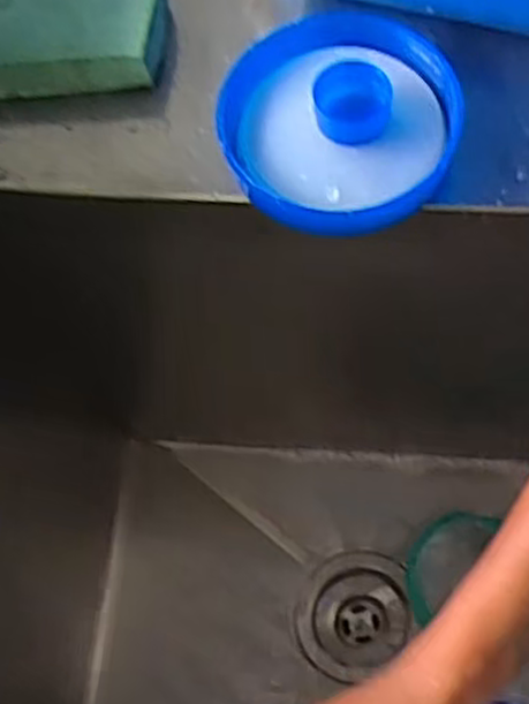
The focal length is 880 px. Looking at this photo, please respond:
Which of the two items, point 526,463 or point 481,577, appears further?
point 526,463

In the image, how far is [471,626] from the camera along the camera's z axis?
33.6 centimetres

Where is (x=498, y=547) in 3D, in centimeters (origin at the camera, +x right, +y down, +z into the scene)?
(9.6, 8.0, 34.8)

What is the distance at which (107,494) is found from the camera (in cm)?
99.7

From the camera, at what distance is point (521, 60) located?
0.495 m

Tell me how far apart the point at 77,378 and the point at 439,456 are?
324mm

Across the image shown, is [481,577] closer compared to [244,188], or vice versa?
[481,577]

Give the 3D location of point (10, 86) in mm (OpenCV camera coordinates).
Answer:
(-135, -141, 505)

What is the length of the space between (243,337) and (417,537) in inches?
9.46

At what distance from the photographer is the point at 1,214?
0.513 metres

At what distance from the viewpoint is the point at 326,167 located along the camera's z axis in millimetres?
460

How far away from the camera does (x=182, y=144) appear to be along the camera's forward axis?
49.2 cm

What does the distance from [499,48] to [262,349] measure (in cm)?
31.1

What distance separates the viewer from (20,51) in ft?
1.617

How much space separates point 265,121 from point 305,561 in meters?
0.422

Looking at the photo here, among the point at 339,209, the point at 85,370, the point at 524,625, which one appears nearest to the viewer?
the point at 524,625

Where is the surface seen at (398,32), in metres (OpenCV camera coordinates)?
(0.072, -0.167, 0.481)

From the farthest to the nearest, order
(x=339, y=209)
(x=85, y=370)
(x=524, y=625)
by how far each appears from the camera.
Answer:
(x=85, y=370), (x=339, y=209), (x=524, y=625)

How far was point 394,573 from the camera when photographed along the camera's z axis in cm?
75.7

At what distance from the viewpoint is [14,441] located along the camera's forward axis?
962 mm

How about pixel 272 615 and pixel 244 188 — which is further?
pixel 272 615

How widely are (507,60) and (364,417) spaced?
1.173 feet

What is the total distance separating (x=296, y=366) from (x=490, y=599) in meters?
0.419
